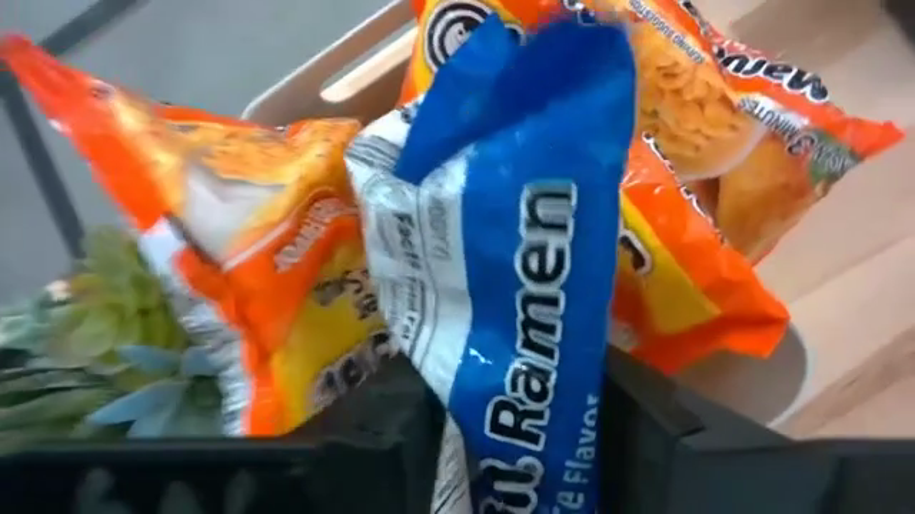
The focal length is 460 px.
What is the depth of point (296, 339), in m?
0.110
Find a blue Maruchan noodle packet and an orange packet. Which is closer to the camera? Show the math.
Blue Maruchan noodle packet: at (488, 164), depth ~ 6.6 cm
Orange packet: at (230, 192), depth ~ 10.8 cm
Comparison: 6.6 < 10.8
Closer: blue Maruchan noodle packet
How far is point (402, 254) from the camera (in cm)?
7.7
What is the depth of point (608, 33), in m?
0.061
